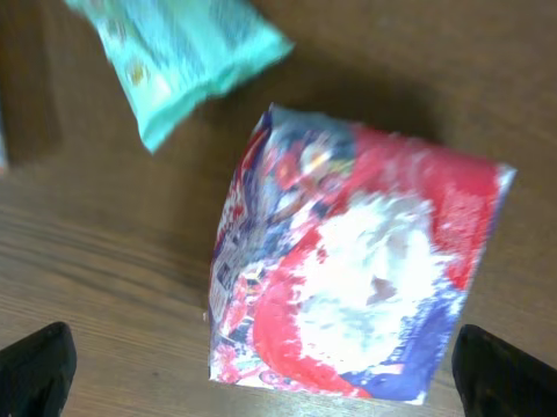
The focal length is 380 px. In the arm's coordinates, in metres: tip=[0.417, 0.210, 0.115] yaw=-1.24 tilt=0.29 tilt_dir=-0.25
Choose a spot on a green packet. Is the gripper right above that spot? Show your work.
Green packet: pixel (187, 46)
Going straight down, the gripper lands at: (233, 254)
Error right in the picture ≈ -0.018 m
Error up in the picture ≈ 0.086 m
Picture right, in the arm's axes = (cos(yaw), sin(yaw)) = (cos(-1.24), sin(-1.24)) = (0.325, -0.946)
Picture up, in the arm's axes = (-sin(yaw), cos(yaw)) = (0.946, 0.325)
Move = error right × picture right + error up × picture up = -0.018 × (0.325, -0.946) + 0.086 × (0.946, 0.325) = (0.076, 0.045) m
New position = tip + move = (0.417, 0.210) + (0.076, 0.045) = (0.493, 0.255) m
Distance to move = √(0.076² + 0.045²) = 0.088 m
Lined up (within 0.02 m)? 0.088 ≥ 0.02, so no
